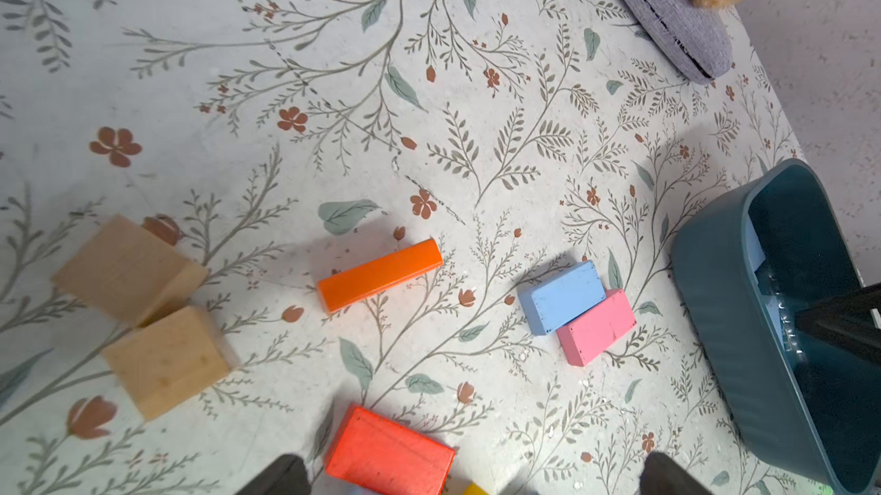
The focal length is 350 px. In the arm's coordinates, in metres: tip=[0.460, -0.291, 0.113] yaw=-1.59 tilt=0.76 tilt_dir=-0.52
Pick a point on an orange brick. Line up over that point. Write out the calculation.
Orange brick: pixel (377, 275)
Spot straight below the gripper: (394, 402)
Gap right in the picture: about -0.016 m
Gap up in the picture: about 0.063 m
Picture right, in the arm's axes = (cos(yaw), sin(yaw)) = (cos(-1.59), sin(-1.59)) = (-0.019, -1.000)
Picture up, in the arm's axes = (-sin(yaw), cos(yaw)) = (1.000, -0.019)
Move = gap right * picture right + gap up * picture up = -0.016 * (-0.019, -1.000) + 0.063 * (1.000, -0.019) = (0.063, 0.015) m
New position = tip + move = (0.460, -0.291) + (0.063, 0.015) = (0.523, -0.276) m
Distance to move = sqrt(0.063^2 + 0.015^2) = 0.065 m
Lined up before the move (within 0.02 m)? 0.065 >= 0.02, so no
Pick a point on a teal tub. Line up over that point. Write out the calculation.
Teal tub: pixel (729, 341)
Spot straight below the gripper: (394, 402)
Gap right in the picture: about 0.265 m
Gap up in the picture: about 0.031 m
Picture right, in the arm's axes = (cos(yaw), sin(yaw)) = (cos(-1.59), sin(-1.59)) = (-0.019, -1.000)
Picture up, in the arm's axes = (-sin(yaw), cos(yaw)) = (1.000, -0.019)
Move = gap right * picture right + gap up * picture up = 0.265 * (-0.019, -1.000) + 0.031 * (1.000, -0.019) = (0.026, -0.266) m
New position = tip + move = (0.460, -0.291) + (0.026, -0.266) = (0.486, -0.557) m
Distance to move = sqrt(0.026^2 + (-0.266)^2) = 0.267 m
Lined up before the move (within 0.02 m)? 0.267 >= 0.02, so no
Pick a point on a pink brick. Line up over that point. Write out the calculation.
Pink brick: pixel (598, 327)
Spot straight below the gripper: (394, 402)
Gap right in the picture: about 0.139 m
Gap up in the picture: about 0.041 m
Picture right, in the arm's axes = (cos(yaw), sin(yaw)) = (cos(-1.59), sin(-1.59)) = (-0.019, -1.000)
Picture up, in the arm's axes = (-sin(yaw), cos(yaw)) = (1.000, -0.019)
Move = gap right * picture right + gap up * picture up = 0.139 * (-0.019, -1.000) + 0.041 * (1.000, -0.019) = (0.038, -0.140) m
New position = tip + move = (0.460, -0.291) + (0.038, -0.140) = (0.498, -0.431) m
Distance to move = sqrt(0.038^2 + (-0.140)^2) = 0.145 m
Lined up before the move (within 0.02 m)? 0.145 >= 0.02, so no
